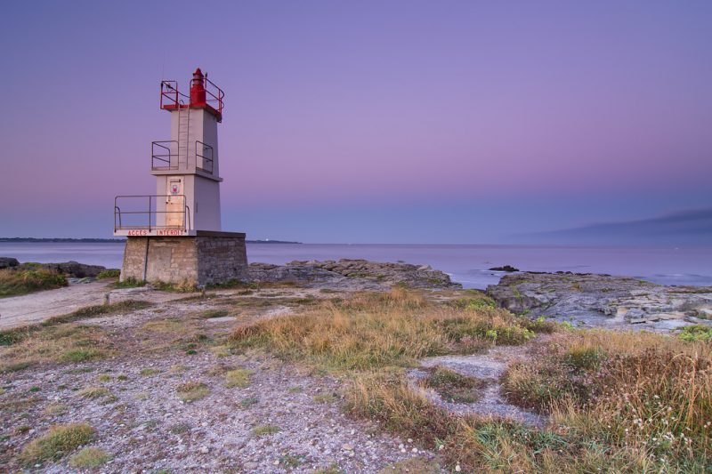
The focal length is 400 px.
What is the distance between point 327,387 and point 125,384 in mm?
3020

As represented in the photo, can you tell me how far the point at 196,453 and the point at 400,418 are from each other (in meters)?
2.15

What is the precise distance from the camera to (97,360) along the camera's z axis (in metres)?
7.04

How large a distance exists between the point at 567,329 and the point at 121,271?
57.8 ft

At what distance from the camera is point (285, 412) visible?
487cm

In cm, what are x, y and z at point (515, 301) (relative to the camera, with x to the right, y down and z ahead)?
(721, 293, 1789)

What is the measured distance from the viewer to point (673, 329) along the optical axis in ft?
36.2

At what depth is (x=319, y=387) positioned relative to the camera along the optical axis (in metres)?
5.68

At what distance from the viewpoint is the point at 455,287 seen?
24.9m

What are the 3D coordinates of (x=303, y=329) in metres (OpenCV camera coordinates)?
(-1.11, 1.97, 8.45)

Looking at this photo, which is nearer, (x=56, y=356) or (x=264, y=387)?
(x=264, y=387)

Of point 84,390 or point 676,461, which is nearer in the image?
point 676,461

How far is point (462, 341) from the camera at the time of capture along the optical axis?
25.6 feet

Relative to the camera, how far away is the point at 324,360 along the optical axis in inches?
268

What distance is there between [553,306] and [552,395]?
14013 millimetres

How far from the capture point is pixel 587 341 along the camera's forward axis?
681 cm

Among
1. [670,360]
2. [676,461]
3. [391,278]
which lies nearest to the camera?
[676,461]

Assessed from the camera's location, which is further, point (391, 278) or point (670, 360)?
point (391, 278)

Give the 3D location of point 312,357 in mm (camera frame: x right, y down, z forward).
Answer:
(-766, 2133, 7035)

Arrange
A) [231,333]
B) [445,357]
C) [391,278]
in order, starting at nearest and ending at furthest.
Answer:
1. [445,357]
2. [231,333]
3. [391,278]

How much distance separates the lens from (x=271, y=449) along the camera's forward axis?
4.01 metres

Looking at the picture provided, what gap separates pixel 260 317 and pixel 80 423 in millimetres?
5866

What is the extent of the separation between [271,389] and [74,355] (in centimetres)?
415
